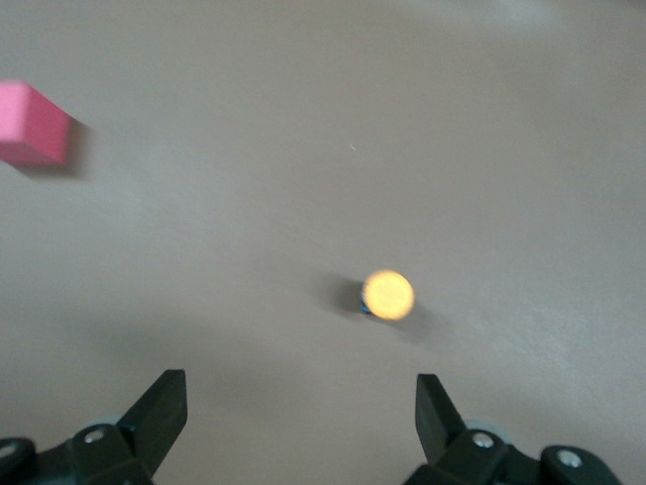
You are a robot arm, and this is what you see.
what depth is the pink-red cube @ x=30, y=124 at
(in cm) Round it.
38 centimeters.

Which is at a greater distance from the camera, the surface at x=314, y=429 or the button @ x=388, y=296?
The surface at x=314, y=429.

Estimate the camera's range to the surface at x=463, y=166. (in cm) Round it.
40 centimeters.

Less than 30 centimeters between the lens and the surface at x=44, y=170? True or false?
False.

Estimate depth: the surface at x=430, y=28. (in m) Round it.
0.43 meters.

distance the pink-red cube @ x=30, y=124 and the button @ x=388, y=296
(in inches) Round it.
15 inches.

